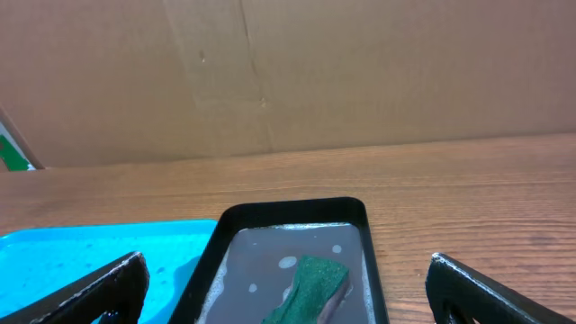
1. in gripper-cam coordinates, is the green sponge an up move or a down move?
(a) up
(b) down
b
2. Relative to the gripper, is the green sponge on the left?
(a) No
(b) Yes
a
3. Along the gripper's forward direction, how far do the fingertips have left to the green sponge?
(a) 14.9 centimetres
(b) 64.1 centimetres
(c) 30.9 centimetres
a
